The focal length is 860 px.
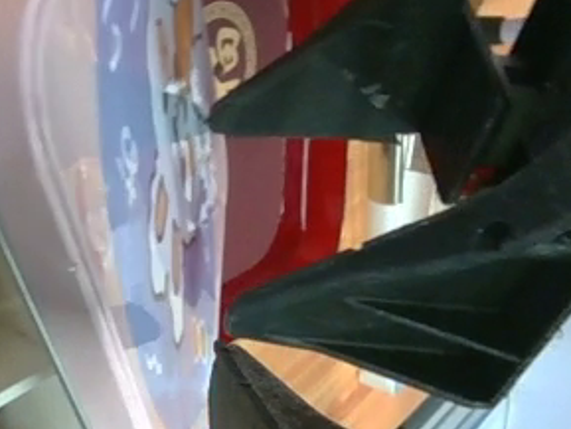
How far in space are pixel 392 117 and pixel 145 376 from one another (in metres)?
0.157

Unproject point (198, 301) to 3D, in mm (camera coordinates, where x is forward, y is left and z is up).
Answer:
(252, 26, -26)

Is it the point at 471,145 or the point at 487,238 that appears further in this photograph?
the point at 471,145

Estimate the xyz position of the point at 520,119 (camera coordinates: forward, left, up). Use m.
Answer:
(0.280, -0.068, 0.028)

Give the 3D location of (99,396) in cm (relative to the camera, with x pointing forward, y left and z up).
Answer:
(17.2, 3.8, -3.8)

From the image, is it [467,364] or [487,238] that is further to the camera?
[467,364]

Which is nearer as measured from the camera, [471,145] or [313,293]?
[313,293]

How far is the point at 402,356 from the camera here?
257 mm

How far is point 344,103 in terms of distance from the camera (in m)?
0.305

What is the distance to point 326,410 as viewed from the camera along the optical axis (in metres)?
0.542

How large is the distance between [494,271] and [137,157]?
98 mm

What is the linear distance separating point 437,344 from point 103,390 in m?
0.114

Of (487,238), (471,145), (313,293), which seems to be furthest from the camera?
(471,145)

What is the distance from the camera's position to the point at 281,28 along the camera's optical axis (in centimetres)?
39.9

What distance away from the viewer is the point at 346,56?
29.1 centimetres

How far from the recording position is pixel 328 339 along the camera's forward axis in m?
0.256

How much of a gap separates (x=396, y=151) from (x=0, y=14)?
369 millimetres

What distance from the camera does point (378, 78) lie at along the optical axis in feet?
0.978

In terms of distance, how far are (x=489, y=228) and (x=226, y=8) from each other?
0.585 feet

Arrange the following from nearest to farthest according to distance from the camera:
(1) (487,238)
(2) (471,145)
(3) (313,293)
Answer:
(1) (487,238) < (3) (313,293) < (2) (471,145)

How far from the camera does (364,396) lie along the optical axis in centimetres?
58.3

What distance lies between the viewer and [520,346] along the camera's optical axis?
0.794 feet

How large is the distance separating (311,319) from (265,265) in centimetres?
18.5
